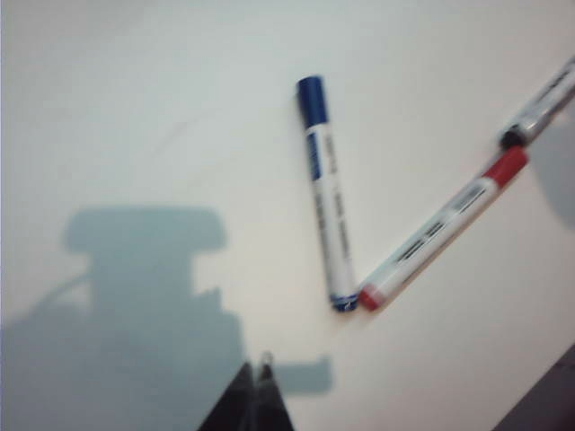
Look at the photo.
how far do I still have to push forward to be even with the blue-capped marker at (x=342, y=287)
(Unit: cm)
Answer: 12.7 cm
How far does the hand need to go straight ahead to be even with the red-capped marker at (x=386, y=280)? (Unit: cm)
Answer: 13.1 cm
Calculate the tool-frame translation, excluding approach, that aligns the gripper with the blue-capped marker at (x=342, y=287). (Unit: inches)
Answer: right 1.4 in / down 3.0 in
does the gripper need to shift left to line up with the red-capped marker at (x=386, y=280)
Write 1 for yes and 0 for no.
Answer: 0
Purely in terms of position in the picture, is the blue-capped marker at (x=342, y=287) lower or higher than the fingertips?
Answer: higher
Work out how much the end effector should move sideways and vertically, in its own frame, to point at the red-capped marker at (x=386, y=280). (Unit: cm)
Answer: right 6.3 cm / down 7.3 cm
